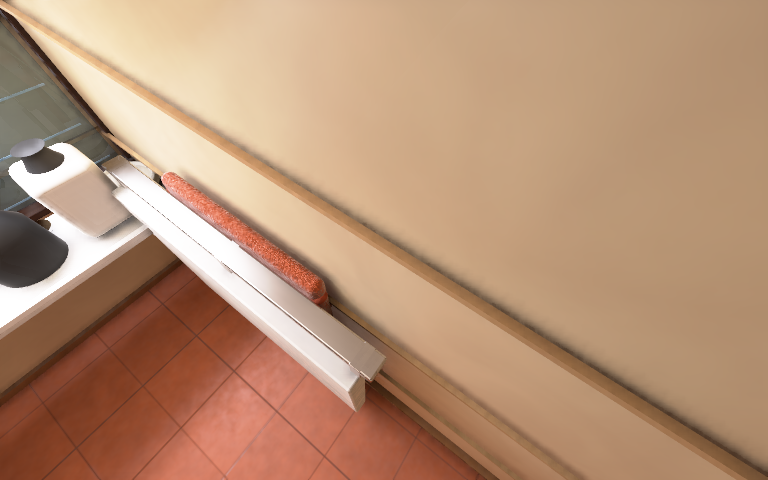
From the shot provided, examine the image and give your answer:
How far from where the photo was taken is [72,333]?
1.907m

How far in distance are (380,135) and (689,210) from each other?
0.997 feet

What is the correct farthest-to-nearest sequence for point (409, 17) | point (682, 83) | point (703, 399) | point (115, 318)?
point (115, 318), point (703, 399), point (409, 17), point (682, 83)

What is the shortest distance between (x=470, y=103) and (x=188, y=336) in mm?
2358

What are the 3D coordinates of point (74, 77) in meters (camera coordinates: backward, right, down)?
(-1.140, -1.180, -0.619)

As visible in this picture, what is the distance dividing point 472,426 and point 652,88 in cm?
128.5

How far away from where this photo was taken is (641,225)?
26.4 centimetres

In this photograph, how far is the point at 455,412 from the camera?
46.30 inches

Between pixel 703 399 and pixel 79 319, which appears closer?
pixel 703 399

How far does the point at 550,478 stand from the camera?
100.9cm

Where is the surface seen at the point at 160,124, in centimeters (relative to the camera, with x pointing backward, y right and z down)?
(-89.9, -67.2, -34.7)

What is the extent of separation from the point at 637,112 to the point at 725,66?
44mm

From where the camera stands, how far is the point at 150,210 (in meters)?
1.199

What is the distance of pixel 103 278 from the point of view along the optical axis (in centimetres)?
188.9

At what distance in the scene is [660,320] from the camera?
0.319 m

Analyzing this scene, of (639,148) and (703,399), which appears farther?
(703,399)

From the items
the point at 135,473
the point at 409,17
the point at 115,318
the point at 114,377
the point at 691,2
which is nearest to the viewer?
the point at 691,2

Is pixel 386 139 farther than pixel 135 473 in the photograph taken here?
No

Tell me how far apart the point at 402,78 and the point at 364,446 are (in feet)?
6.476

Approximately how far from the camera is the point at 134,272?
2043 millimetres

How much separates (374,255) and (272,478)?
1717mm

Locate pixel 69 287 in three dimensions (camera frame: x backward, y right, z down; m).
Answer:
(-1.212, -1.274, 0.192)

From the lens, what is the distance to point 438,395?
3.776 ft
